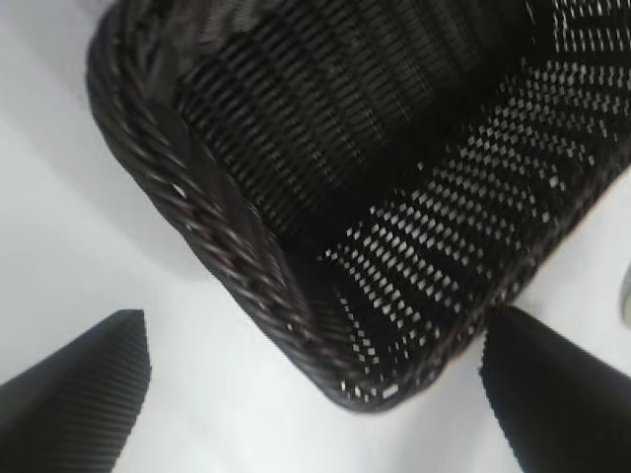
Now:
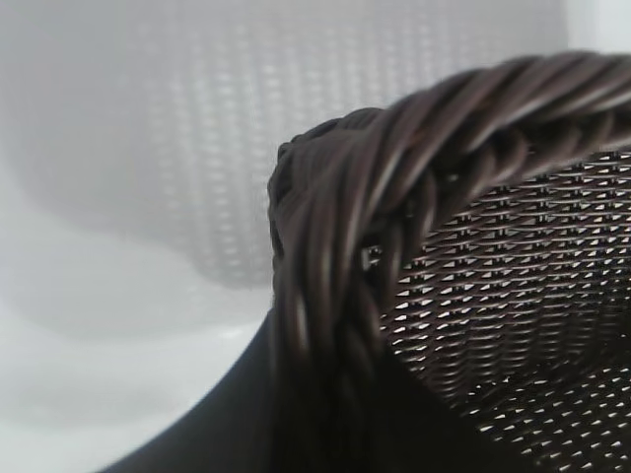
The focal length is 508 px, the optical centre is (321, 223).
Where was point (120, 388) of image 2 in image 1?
[111, 265]
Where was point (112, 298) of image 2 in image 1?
[123, 177]
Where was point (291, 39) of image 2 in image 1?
out of view
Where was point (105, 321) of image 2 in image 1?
[111, 197]
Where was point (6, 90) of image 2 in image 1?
out of view
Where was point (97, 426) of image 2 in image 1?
[82, 296]
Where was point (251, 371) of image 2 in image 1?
on the gripper
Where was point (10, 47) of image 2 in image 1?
out of view
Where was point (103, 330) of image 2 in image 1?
[108, 205]
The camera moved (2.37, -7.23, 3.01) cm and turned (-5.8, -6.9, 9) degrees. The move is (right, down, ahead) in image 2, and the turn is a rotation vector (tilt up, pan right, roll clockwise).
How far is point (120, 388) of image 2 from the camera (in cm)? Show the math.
Match in image 1: (111, 265)
Lens distortion: small
Corrected for the turn = (111, 265) rotated by (5.8, 6.9, -9) degrees = (185, 239)
Disparity in y = 239 − 388 = -149 px
Pixels from centre = 239 − 223 = 16 px
Depth = (focal length × move down − pixels from centre × move ahead) ÷ disparity = (508 × (-7.23) − 16 × 3.01) ÷ (-149) = (-3672.84 − 48.16) ÷ (-149) = -3721 ÷ (-149) = 25.0 cm
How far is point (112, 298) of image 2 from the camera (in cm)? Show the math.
Match in image 1: (123, 177)
Lens distortion: small
Corrected for the turn = (123, 177) rotated by (5.8, 6.9, -9) degrees = (180, 154)
Disparity in y = 154 − 298 = -144 px
Pixels from centre = 154 − 223 = -69 px
Depth = (focal length × move down − pixels from centre × move ahead) ÷ disparity = (508 × (-7.23) − (-69) × 3.01) ÷ (-144) = (-3672.84 − (-207.69)) ÷ (-144) = -3465.15 ÷ (-144) = 24.1 cm
